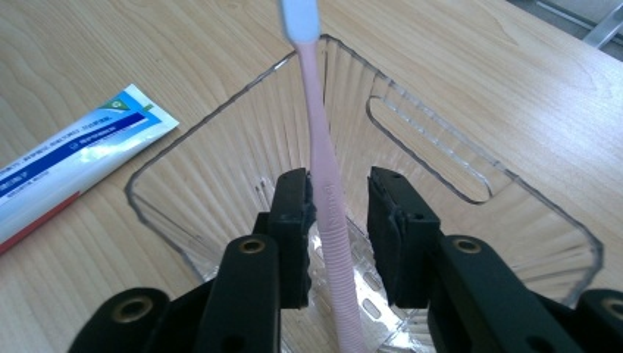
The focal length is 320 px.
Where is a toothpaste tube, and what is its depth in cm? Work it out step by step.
Location: (60, 168)
Endpoints: (52, 137), (88, 187)
Size in the image = sqrt((88 - 52)^2 + (187 - 137)^2) = 62 px
True size: about 4.0 cm
Distance = focal length * true size / size in the image = 320 * 4.0 / 62 = 20.6 cm
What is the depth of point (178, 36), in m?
0.288
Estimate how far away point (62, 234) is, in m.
0.204
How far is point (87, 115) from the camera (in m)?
0.225
